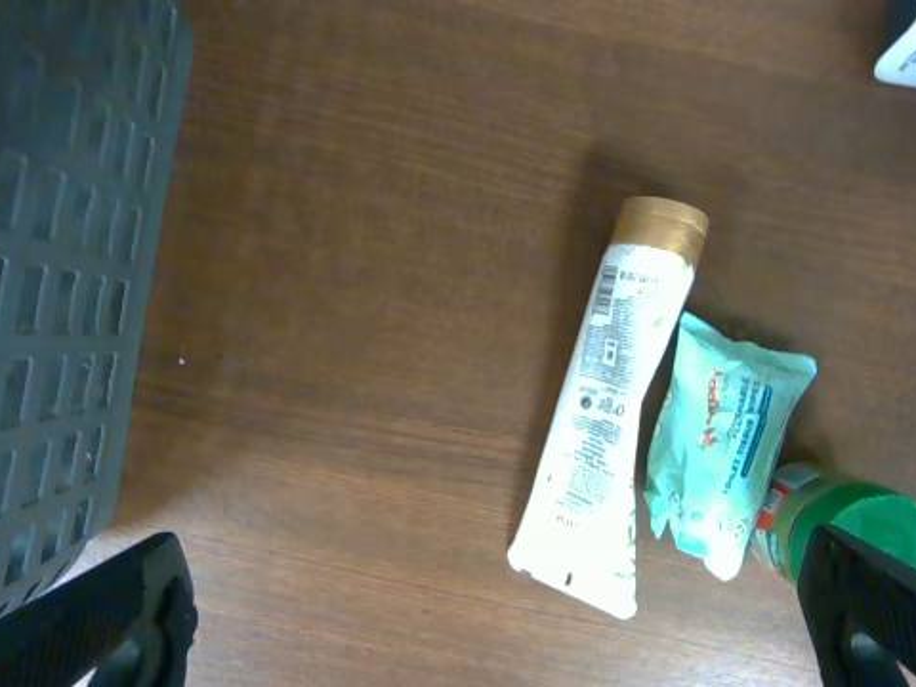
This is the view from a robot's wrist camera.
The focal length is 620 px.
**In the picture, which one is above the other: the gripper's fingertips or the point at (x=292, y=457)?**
In the picture, the point at (x=292, y=457) is above the gripper's fingertips.

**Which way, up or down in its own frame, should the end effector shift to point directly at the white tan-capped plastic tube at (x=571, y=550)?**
It's down.

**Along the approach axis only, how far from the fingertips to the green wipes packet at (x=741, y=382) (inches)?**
I'd say 8.2 in.

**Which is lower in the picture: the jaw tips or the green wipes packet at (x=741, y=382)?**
The jaw tips are lower in the picture.

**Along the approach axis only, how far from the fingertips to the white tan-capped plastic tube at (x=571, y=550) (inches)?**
I'd say 6.9 in.

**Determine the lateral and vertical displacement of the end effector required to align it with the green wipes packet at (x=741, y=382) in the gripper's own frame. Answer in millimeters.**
You'd move 125 mm right and 86 mm down.

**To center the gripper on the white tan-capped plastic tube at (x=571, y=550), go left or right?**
Right, judging by the image.

